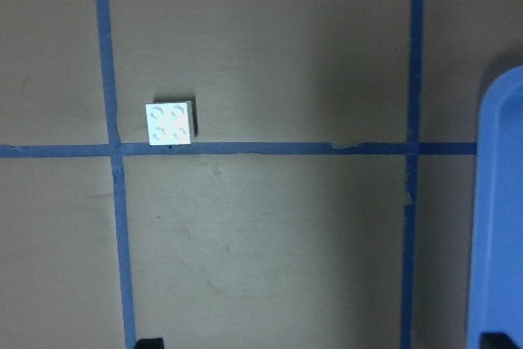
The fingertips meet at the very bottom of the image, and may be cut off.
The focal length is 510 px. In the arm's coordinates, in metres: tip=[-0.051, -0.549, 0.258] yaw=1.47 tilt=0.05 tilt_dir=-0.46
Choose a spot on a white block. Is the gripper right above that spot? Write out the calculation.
White block: pixel (170, 126)
Going straight down, the gripper lands at: (300, 181)
Offset right in the picture ≈ -0.099 m
Offset up in the picture ≈ 0.049 m
Picture right, in the arm's axes = (cos(yaw), sin(yaw)) = (cos(1.47), sin(1.47)) = (0.101, 0.995)
Picture up, in the arm's axes = (-sin(yaw), cos(yaw)) = (-0.995, 0.101)
Move = offset right × picture right + offset up × picture up = -0.099 × (0.101, 0.995) + 0.049 × (-0.995, 0.101) = (-0.059, -0.094) m
New position = tip + move = (-0.051, -0.549) + (-0.059, -0.094) = (-0.110, -0.643) m
Distance to move = √((-0.059)² + (-0.094)²) = 0.111 m
Lined up (within 0.02 m)? 0.111 ≥ 0.02, so no
